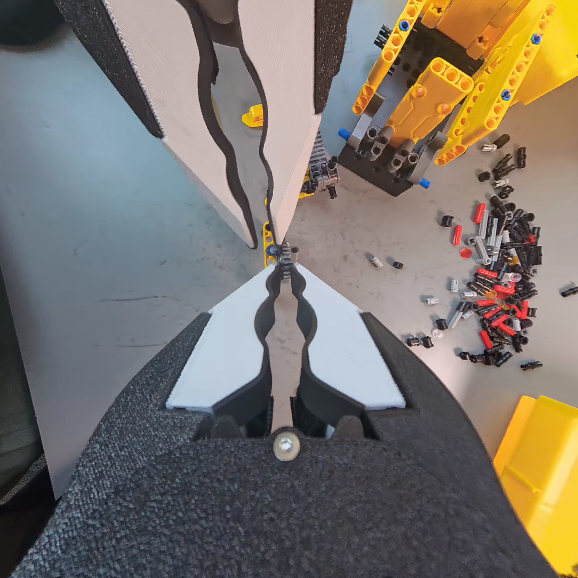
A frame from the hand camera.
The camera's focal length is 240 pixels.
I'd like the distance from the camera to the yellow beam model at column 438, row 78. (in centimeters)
11.5 cm
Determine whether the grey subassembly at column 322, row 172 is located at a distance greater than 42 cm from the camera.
No
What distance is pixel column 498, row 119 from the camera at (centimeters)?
12.6 cm
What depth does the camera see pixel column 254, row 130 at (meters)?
0.186 m
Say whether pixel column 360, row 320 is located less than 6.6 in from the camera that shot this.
Yes
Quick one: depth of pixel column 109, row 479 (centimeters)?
5.0 cm
